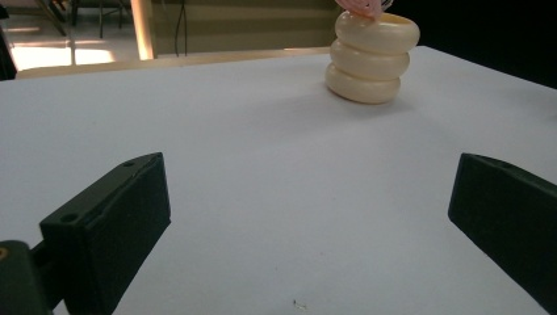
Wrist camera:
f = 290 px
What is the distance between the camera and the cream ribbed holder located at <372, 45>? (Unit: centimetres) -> 33.0 cm
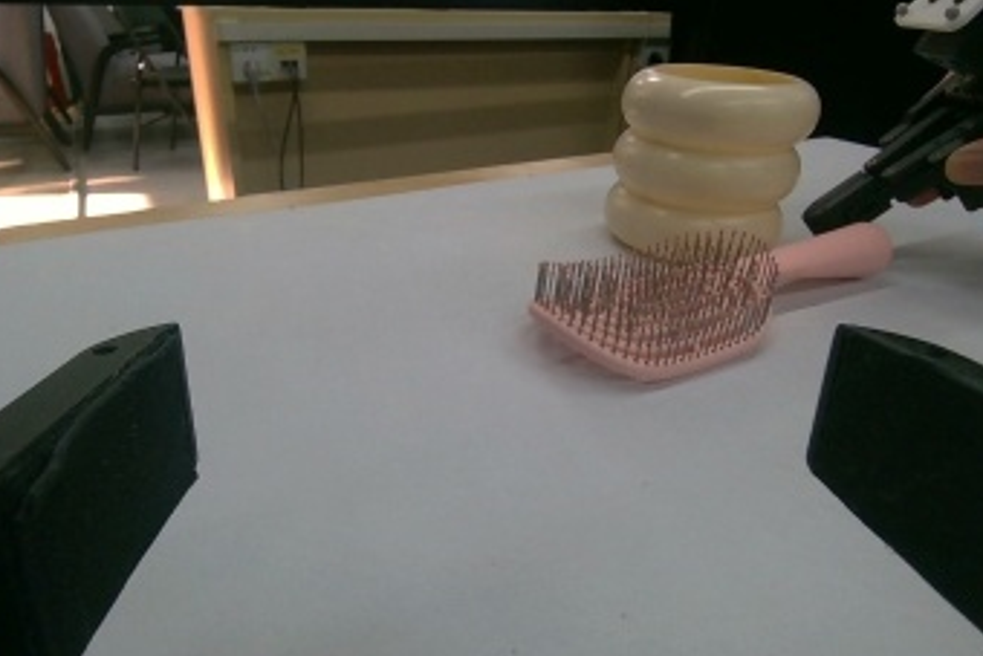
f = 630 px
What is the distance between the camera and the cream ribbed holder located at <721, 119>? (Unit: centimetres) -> 31.7 cm
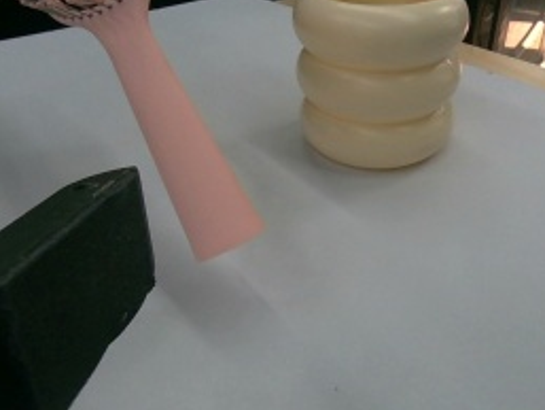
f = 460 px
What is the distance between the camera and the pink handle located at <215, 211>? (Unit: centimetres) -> 18.0 cm
